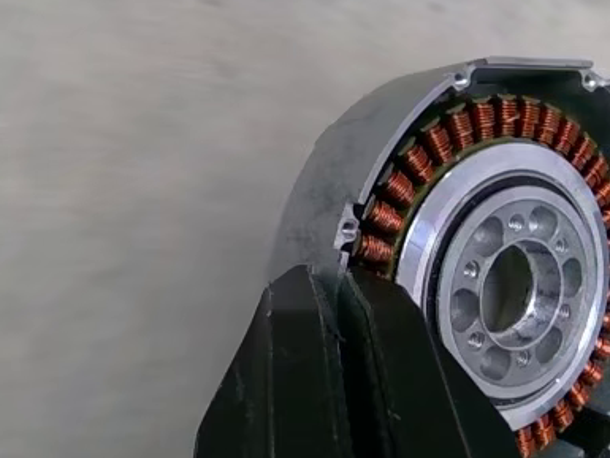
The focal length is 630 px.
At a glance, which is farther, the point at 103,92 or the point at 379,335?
the point at 103,92

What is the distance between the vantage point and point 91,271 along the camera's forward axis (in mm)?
120

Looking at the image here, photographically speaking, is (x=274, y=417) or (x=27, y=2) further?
(x=27, y=2)

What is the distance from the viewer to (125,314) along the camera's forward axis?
4.82 inches

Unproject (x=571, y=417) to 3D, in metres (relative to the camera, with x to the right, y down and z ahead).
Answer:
(0.054, 0.038, 0.131)

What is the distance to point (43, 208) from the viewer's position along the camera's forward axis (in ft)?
0.38

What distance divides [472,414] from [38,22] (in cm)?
10.4

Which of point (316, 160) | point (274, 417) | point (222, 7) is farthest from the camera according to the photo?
point (222, 7)

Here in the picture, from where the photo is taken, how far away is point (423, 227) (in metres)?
0.10

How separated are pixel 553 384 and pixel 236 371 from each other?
0.259 ft

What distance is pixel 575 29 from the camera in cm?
18.9

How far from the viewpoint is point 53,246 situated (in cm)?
11.8

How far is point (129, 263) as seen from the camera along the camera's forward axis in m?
0.12

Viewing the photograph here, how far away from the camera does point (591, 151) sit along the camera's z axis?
0.13 metres

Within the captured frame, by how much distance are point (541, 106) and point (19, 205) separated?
100mm

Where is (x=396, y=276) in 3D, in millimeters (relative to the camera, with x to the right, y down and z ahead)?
(14, 8, 101)

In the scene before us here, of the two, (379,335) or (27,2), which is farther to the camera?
(27,2)

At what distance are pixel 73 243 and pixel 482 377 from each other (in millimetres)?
80

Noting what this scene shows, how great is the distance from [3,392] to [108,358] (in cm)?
2.0

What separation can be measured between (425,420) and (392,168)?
1.93 inches

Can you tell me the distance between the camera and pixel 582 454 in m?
0.13

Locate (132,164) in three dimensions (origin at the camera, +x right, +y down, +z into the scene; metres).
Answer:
(-0.035, -0.013, 0.125)

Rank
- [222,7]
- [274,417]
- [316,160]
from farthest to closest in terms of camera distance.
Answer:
[222,7], [316,160], [274,417]
